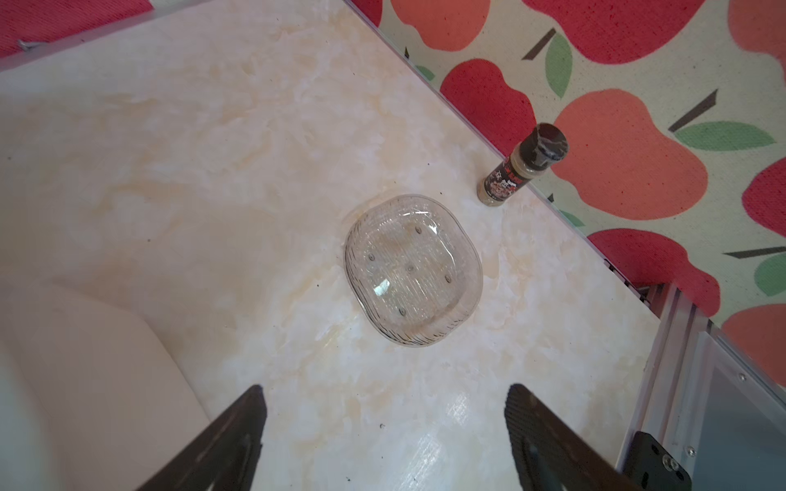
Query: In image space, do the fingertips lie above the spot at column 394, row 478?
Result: yes
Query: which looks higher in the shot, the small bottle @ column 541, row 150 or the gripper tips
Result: the small bottle @ column 541, row 150
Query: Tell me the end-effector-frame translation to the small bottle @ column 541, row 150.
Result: right by 15.4 cm, then up by 4.0 cm, then forward by 21.3 cm
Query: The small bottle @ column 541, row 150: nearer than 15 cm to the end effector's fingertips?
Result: no
